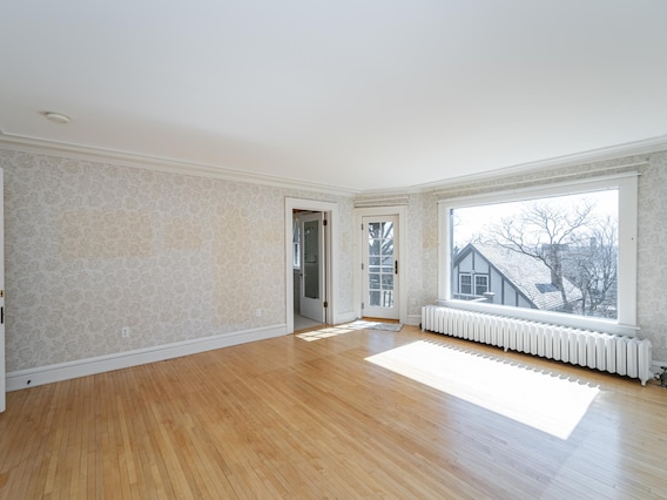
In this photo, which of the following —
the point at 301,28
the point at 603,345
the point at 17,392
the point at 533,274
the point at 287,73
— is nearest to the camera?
the point at 301,28

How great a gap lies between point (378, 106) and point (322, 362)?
2.98 meters

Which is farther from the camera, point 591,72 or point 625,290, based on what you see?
point 625,290

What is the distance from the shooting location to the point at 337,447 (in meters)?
2.16

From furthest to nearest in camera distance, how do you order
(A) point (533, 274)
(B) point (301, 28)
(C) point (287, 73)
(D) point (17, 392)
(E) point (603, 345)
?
(A) point (533, 274)
(E) point (603, 345)
(D) point (17, 392)
(C) point (287, 73)
(B) point (301, 28)

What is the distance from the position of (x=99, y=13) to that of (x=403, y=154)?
9.53ft

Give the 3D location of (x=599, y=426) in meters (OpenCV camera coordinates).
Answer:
(2.12, 1.41, 2.47)

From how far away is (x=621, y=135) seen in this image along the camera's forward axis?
121 inches

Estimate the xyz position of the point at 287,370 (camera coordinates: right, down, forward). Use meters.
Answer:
(-0.56, 1.44, 3.54)

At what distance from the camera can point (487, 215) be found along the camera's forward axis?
4850 millimetres

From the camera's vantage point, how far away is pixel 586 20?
150cm

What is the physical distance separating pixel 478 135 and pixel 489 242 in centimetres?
237

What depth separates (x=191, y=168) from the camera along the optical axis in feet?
12.8

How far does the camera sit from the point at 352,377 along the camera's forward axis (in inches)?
132

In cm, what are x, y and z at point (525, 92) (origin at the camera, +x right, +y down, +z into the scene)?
(135, -112, 216)

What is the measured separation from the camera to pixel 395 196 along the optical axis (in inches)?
225

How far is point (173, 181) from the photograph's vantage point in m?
3.86

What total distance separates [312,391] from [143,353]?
225 cm

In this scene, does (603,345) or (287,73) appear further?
(603,345)

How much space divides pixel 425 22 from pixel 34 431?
3.90 m

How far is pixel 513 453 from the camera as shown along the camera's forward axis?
2.13 meters

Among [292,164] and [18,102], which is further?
[292,164]

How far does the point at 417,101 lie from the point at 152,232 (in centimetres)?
339
